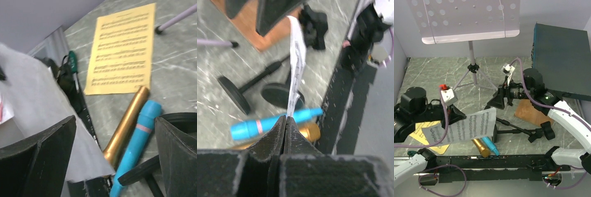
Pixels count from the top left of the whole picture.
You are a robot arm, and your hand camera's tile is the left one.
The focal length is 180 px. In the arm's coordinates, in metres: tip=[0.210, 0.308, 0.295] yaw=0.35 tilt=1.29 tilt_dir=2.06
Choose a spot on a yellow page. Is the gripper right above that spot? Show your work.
Yellow page: pixel (122, 49)
Spot straight below the gripper: (175, 151)
Error right in the picture ≈ -0.121 m
Error up in the picture ≈ 0.303 m
Picture right, in the arm's axes = (cos(yaw), sin(yaw)) = (cos(0.35), sin(0.35)) = (0.939, 0.343)
Picture up, in the arm's axes = (-sin(yaw), cos(yaw)) = (-0.343, 0.939)
Move = error right × picture right + error up × picture up = -0.121 × (0.939, 0.343) + 0.303 × (-0.343, 0.939) = (-0.218, 0.243) m
New position = tip + move = (0.210, 0.308) + (-0.218, 0.243) = (-0.008, 0.551) m
Distance to move = √((-0.218)² + 0.243²) = 0.326 m
Lined up (within 0.02 m)? 0.326 ≥ 0.02, so no
